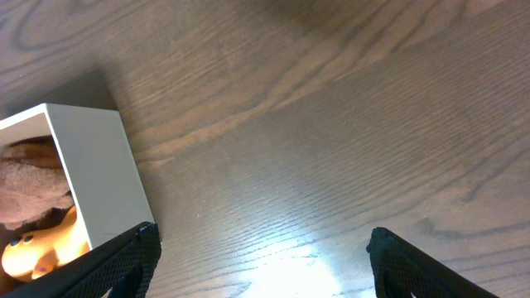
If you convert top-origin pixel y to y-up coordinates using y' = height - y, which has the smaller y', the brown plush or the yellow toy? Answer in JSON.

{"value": "the yellow toy"}

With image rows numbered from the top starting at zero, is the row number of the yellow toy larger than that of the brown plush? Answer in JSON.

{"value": "yes"}

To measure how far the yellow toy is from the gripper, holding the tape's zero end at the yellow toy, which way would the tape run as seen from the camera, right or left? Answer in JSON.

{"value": "right"}

